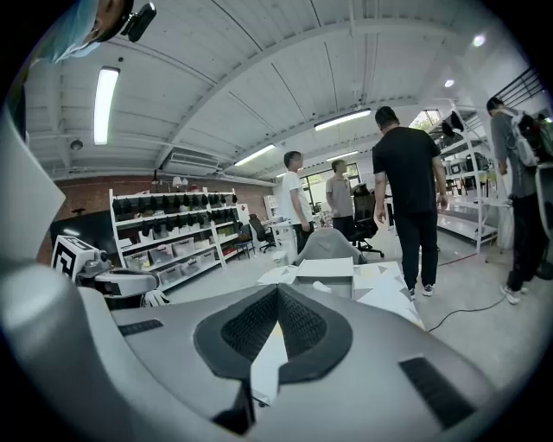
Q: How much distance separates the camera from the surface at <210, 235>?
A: 3325 millimetres
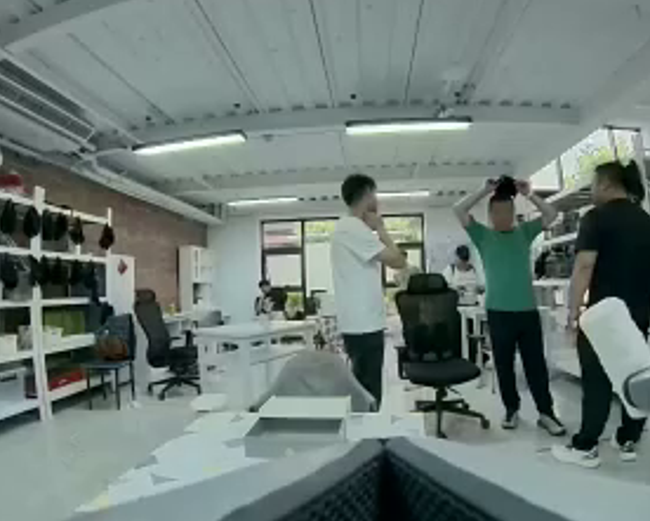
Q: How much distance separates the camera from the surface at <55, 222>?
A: 3042 millimetres
